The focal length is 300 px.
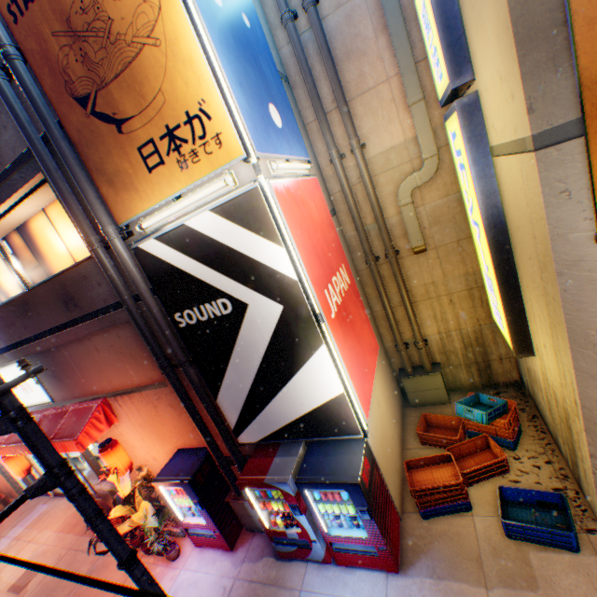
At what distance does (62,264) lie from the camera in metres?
7.58

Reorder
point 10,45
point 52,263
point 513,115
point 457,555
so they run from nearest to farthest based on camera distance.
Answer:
point 513,115
point 10,45
point 457,555
point 52,263

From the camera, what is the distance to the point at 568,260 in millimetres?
3266

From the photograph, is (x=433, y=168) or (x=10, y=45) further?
(x=433, y=168)

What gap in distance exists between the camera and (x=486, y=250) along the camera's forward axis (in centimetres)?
531

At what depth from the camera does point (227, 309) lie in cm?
490

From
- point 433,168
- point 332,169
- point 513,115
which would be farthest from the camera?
point 332,169

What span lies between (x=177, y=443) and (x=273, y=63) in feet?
27.9

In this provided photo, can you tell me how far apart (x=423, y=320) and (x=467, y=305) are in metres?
1.07

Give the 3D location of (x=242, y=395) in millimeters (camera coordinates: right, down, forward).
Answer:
(-1051, 1798, 5559)

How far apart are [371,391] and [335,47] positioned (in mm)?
7105

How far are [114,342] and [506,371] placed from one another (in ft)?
31.6

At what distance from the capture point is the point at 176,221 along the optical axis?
181 inches

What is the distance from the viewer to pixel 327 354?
15.1ft

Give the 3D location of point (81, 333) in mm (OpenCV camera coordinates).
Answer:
(-4876, 786, 6711)

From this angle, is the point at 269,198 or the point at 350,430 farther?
the point at 350,430

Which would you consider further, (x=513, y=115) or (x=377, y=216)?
(x=377, y=216)

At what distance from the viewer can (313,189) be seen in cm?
602

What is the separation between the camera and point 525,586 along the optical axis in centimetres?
429

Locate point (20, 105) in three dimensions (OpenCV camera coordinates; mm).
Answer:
(-4278, -2959, 4586)

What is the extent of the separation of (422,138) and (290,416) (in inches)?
242

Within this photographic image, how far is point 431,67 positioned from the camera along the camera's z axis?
5.50m

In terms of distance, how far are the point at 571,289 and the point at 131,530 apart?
9.94 metres
